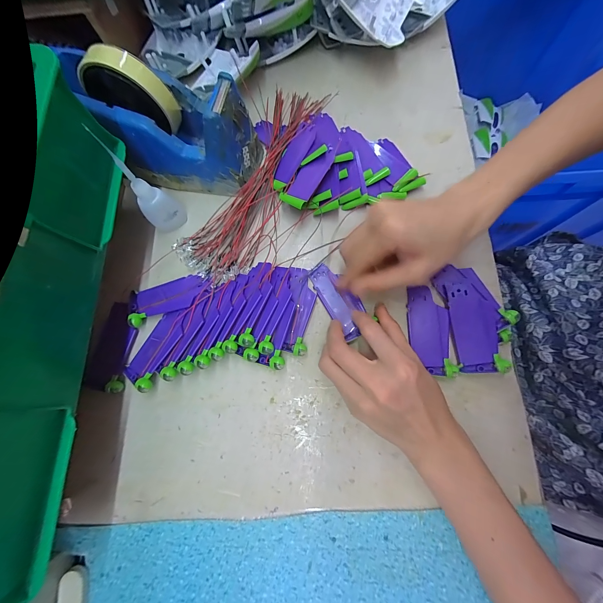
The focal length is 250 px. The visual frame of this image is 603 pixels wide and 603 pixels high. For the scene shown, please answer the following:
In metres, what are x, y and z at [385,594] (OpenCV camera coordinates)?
(0.068, 0.238, 0.207)

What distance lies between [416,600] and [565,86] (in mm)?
1025

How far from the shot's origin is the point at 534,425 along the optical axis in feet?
1.007

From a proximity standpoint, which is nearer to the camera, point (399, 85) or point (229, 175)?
point (229, 175)

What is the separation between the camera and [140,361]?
25.6 cm

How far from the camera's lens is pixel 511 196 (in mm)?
213

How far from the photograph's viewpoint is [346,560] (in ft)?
0.702

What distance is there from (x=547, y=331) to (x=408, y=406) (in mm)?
276

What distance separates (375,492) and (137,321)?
28.0 cm

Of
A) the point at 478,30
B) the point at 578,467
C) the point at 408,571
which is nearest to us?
the point at 408,571

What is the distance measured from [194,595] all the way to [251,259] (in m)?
0.301

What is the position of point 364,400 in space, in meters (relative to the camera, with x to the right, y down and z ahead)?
(0.049, 0.077, 0.197)

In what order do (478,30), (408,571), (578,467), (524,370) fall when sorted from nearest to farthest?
(408,571), (578,467), (524,370), (478,30)

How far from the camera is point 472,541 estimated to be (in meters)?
0.183

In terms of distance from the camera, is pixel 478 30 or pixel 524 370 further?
pixel 478 30

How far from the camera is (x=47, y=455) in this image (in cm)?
18.3

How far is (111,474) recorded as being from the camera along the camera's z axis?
0.237 meters

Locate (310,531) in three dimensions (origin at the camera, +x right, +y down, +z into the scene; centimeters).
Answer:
(0.8, 19.9, 22.0)

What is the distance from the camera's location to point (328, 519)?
0.729 feet

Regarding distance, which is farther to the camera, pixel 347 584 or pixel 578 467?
pixel 578 467

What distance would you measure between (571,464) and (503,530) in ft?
0.671

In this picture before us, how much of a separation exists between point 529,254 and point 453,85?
0.849 feet

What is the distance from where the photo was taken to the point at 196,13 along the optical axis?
0.325 meters
